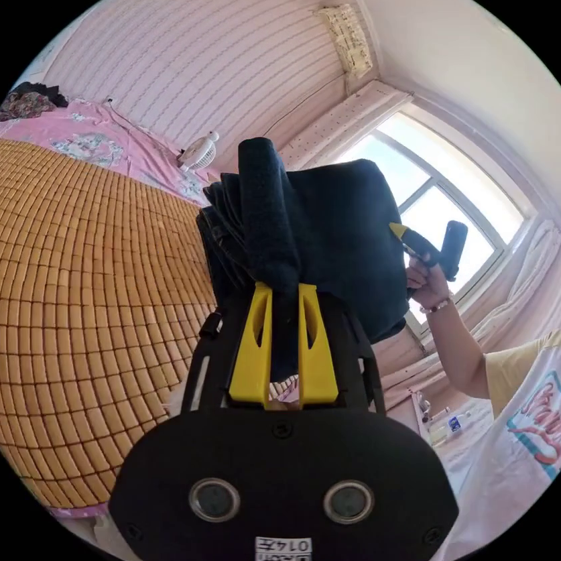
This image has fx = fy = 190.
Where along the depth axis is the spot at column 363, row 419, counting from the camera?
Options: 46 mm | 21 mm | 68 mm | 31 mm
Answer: 46 mm
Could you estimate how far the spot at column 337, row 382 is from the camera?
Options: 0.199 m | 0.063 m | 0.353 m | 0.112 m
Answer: 0.063 m
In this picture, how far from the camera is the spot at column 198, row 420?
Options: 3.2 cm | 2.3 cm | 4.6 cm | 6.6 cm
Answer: 4.6 cm
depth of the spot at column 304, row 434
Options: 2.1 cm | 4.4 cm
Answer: 4.4 cm
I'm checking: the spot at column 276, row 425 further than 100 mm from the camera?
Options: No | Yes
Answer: No
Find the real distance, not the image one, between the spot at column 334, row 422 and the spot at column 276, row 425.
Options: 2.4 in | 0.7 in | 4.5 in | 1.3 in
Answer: 0.7 in
